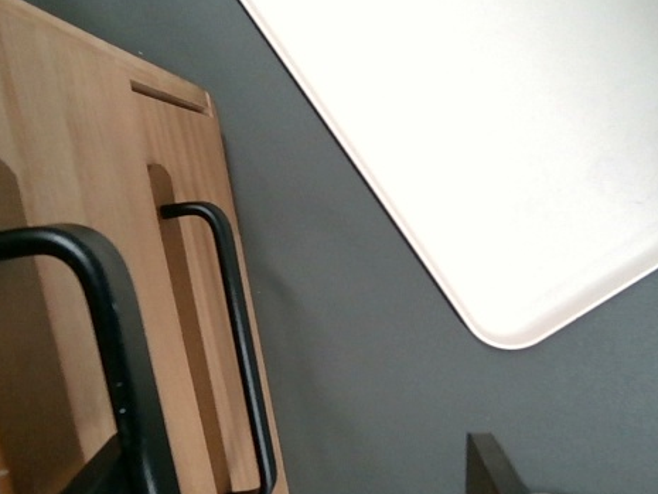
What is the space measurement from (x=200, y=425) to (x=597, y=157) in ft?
1.011

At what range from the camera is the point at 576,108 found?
370mm

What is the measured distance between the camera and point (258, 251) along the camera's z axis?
0.417 m

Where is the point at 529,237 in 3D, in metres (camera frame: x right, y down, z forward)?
(0.143, -0.007, 0.385)

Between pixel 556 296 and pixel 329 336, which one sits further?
pixel 329 336

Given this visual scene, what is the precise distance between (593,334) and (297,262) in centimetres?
22.2

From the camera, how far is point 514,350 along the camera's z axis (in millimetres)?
399

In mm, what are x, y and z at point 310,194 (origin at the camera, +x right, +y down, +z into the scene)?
(-14, -39, 406)

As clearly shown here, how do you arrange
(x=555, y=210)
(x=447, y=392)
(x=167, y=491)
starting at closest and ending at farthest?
(x=167, y=491), (x=555, y=210), (x=447, y=392)

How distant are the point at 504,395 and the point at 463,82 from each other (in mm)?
230

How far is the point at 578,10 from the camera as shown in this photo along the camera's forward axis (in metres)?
0.362

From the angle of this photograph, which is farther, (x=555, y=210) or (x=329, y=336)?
(x=329, y=336)

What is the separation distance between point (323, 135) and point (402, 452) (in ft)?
0.821

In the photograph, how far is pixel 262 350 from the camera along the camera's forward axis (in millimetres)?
427

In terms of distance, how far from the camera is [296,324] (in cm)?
42.0

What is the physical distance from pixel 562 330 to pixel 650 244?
0.277 feet

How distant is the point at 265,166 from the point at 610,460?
33.8 cm

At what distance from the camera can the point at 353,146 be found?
39.4 centimetres

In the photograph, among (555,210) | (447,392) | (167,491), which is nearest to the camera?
(167,491)

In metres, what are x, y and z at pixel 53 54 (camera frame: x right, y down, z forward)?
(-0.098, -0.069, 0.195)

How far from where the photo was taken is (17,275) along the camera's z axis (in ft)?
0.478

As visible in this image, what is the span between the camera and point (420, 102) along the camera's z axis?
38.3cm

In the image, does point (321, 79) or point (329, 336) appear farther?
point (329, 336)
